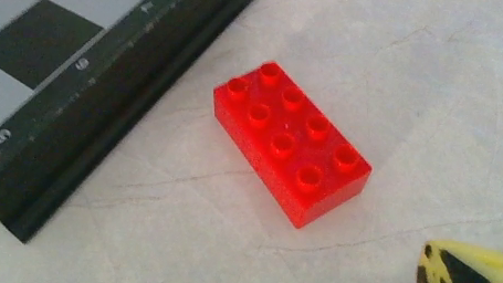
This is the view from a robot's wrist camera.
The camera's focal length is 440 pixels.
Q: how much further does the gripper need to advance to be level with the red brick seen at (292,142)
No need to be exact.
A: 3 inches.
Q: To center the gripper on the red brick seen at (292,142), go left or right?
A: Right.
